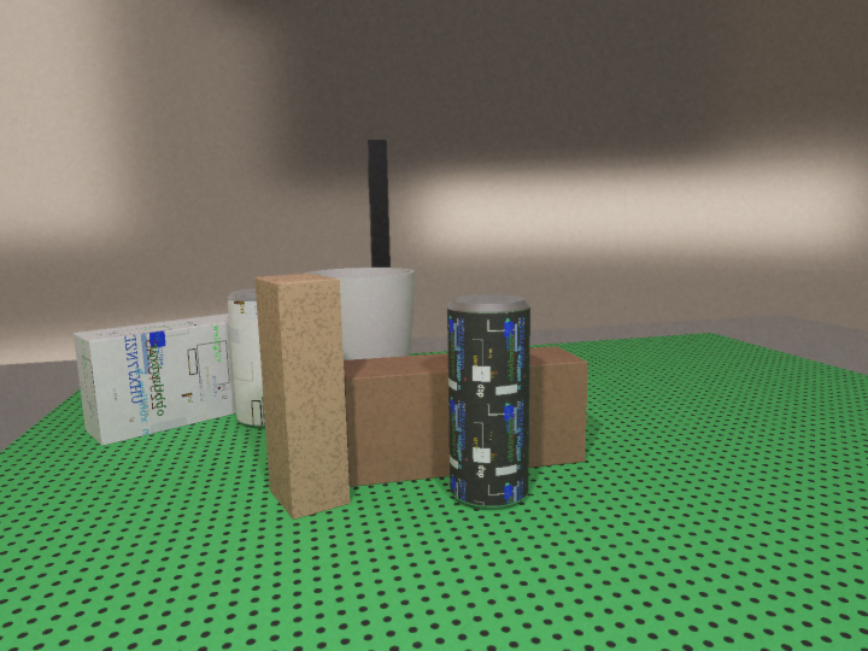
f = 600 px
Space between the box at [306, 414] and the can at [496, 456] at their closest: 0.067 meters
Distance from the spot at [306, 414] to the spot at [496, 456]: 0.121 meters
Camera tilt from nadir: 80 deg
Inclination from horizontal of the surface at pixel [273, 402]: 90 deg
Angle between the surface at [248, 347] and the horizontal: 90 deg
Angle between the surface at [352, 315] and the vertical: 3 deg
